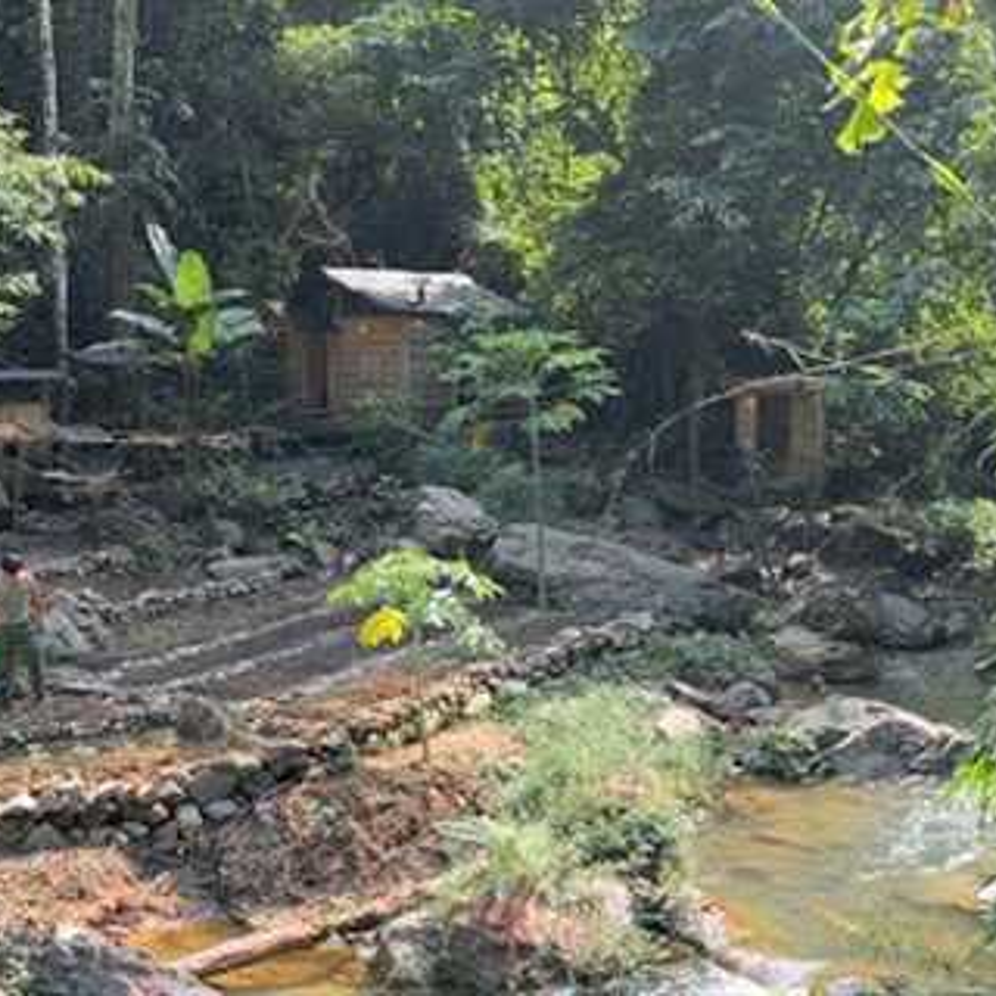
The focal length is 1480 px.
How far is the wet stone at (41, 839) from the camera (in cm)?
1009.4
